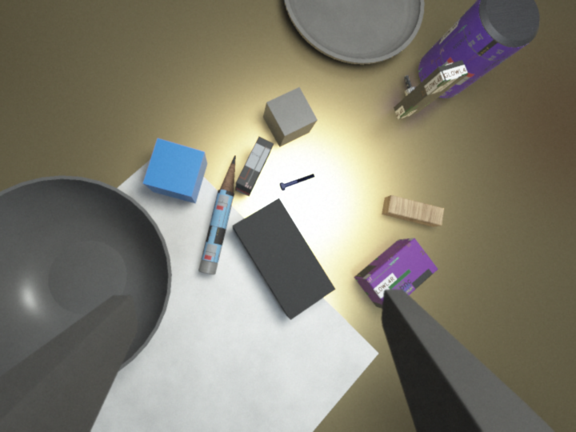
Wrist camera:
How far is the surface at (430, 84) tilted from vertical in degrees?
0
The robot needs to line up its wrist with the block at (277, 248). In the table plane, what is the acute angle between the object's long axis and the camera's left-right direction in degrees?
58
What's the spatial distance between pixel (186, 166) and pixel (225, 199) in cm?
5.4
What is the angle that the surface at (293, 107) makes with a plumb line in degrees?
90
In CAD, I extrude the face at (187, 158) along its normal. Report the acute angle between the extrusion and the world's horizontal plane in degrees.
90
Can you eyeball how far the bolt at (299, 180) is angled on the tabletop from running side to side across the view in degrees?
21
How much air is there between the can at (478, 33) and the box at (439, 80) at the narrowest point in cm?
2.2
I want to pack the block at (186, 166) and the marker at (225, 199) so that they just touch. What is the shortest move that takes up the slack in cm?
2.0
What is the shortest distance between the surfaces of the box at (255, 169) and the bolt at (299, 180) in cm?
2.4
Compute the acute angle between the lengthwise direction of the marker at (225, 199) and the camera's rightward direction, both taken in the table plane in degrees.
78
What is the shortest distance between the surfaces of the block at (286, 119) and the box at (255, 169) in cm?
1.5
